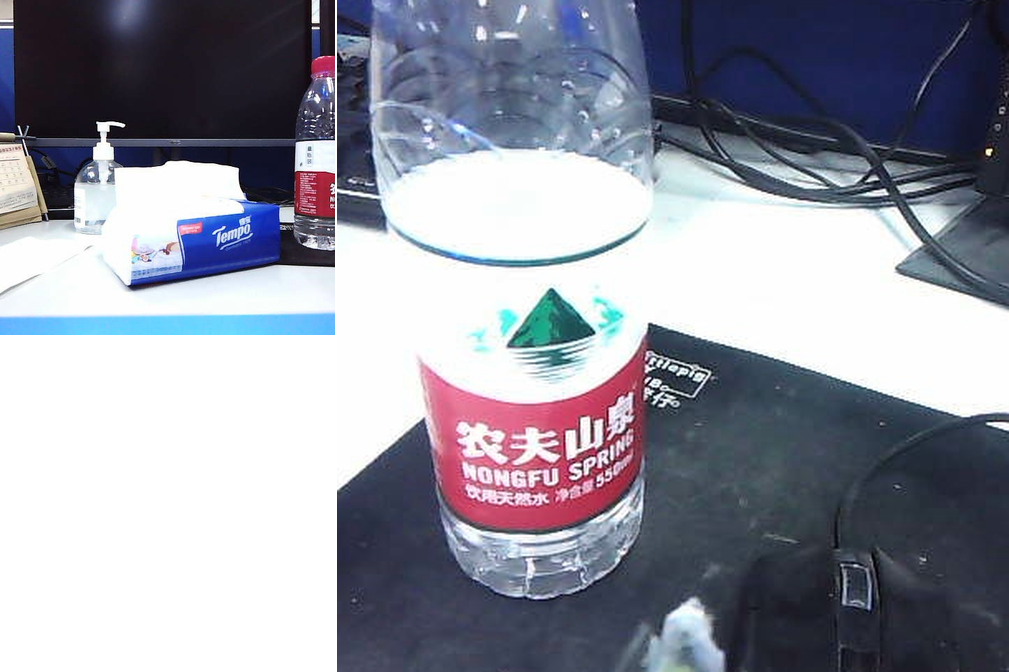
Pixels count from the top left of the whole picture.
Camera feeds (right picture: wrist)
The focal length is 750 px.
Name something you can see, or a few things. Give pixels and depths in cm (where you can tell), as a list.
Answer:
- black mouse (854, 649): 19.2 cm
- table (854, 275): 42.2 cm
- black mat (738, 500): 27.9 cm
- water bottle (524, 284)

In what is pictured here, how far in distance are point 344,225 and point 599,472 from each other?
0.298 metres

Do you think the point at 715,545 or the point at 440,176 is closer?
the point at 440,176

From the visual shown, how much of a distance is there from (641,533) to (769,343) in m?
0.133

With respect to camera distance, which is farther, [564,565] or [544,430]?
[564,565]

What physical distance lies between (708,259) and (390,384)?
182 millimetres

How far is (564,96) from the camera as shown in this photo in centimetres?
16.1

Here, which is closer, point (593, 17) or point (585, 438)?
point (593, 17)

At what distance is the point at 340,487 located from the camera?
0.284 meters

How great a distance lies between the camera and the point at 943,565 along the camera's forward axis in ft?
0.835

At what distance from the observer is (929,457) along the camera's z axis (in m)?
0.300

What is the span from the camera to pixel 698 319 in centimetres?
37.9

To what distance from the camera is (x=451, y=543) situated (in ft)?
0.795

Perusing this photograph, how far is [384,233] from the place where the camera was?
1.444ft

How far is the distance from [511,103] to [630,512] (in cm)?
13.6

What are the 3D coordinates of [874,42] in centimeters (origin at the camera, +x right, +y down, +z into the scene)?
(14.3, -20.8, 53.0)

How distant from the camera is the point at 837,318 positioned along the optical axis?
1.262ft

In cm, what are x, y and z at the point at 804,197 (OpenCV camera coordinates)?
(8.5, -8.9, 48.0)
